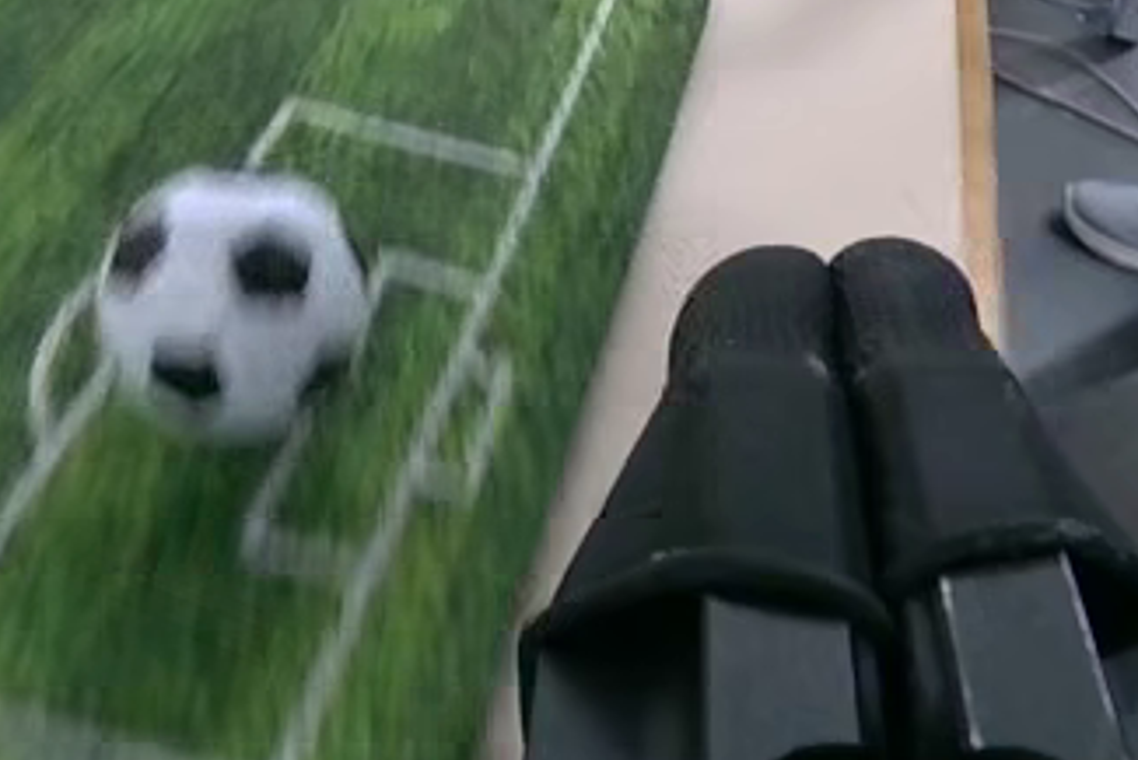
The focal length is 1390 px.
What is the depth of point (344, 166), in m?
0.161
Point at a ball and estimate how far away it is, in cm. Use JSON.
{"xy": [236, 299], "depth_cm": 12.1}
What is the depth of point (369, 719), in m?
0.111
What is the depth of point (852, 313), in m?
0.093
